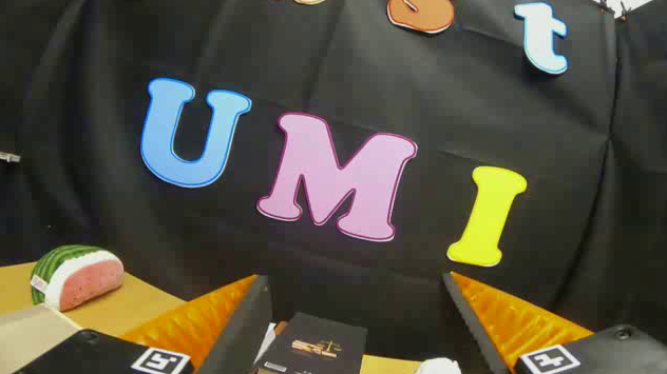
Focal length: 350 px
the surface at [88, 236]–the surface at [89, 84] distance: 0.536m
estimated depth of the surface at [131, 84]: 0.859m
the surface at [483, 235] z-depth: 0.855m
